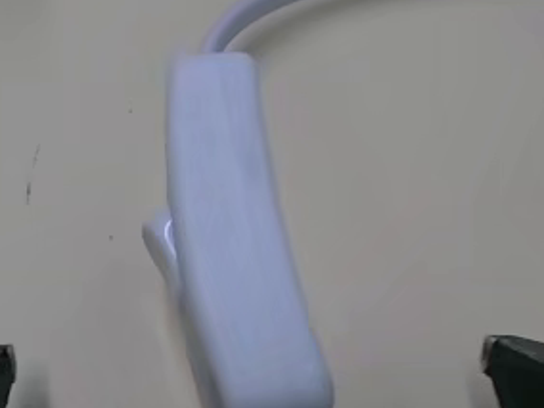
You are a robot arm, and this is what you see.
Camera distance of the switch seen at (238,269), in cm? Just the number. 10.1
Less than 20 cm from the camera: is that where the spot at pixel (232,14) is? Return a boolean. True
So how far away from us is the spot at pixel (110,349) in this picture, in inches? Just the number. 4.6
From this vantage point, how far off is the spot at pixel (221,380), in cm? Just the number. 9.4
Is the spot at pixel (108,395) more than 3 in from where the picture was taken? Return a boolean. True
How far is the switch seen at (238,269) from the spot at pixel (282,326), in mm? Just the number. 10
